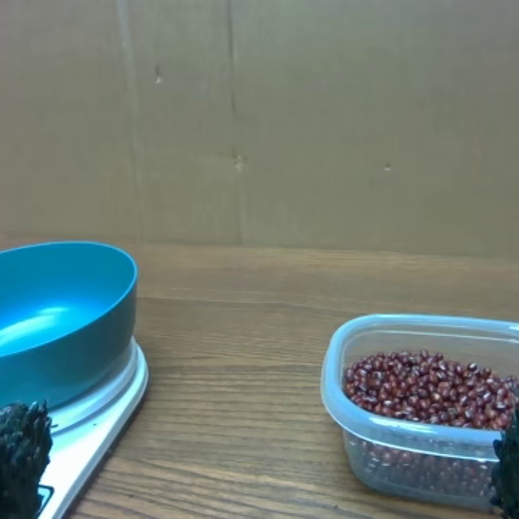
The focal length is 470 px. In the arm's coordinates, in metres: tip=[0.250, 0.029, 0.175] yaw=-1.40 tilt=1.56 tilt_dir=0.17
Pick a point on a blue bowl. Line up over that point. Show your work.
Blue bowl: at (6, 332)
Where the gripper would land: below the image
Error right in the image ≈ -0.231 m
Error up in the image ≈ 0.250 m
Image right, in the arm's axes = (cos(yaw), sin(yaw)) = (cos(-1.40), sin(-1.40)) = (0.170, -0.985)
Image up, in the arm's axes = (-sin(yaw), cos(yaw)) = (0.985, 0.170)
Move = error right × image right + error up × image up = -0.231 × (0.170, -0.985) + 0.250 × (0.985, 0.170) = (0.207, 0.270) m
New position = tip + move = (0.250, 0.029) + (0.207, 0.270) = (0.457, 0.299) m
Length of the move = √(0.207² + 0.270²) = 0.340 m
Lined up to begin with (within 0.02 m)? 0.340 ≥ 0.02, so no
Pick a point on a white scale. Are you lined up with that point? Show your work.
White scale: at (90, 420)
Where the gripper would land: below the image
Error right in the image ≈ -0.135 m
Error up in the image ≈ 0.171 m
Image right, in the arm's axes = (cos(yaw), sin(yaw)) = (cos(-1.40), sin(-1.40)) = (0.170, -0.985)
Image up, in the arm's axes = (-sin(yaw), cos(yaw)) = (0.985, 0.170)
Move = error right × image right + error up × image up = -0.135 × (0.170, -0.985) + 0.171 × (0.985, 0.170) = (0.145, 0.162) m
New position = tip + move = (0.250, 0.029) + (0.145, 0.162) = (0.395, 0.191) m
Length of the move = √(0.145² + 0.162²) = 0.217 m
Lined up (within 0.02 m)? 0.217 ≥ 0.02, so no
